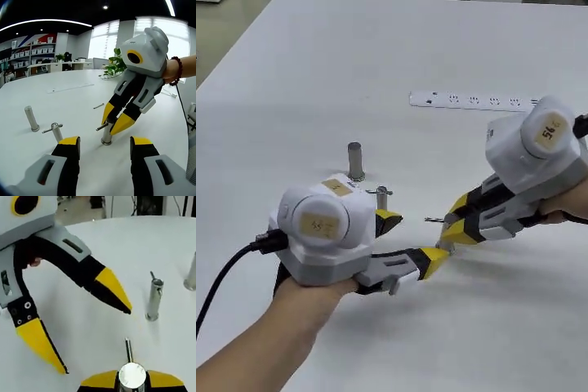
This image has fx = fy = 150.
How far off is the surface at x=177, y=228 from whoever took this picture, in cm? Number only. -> 37.7
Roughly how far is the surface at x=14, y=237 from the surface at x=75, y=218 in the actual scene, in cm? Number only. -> 321.9
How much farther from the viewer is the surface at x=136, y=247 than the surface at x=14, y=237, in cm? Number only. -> 19.9
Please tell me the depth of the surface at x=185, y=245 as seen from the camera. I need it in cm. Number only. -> 30.7
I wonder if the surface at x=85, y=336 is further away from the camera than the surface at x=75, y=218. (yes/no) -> no
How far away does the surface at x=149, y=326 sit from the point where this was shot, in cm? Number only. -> 18.5
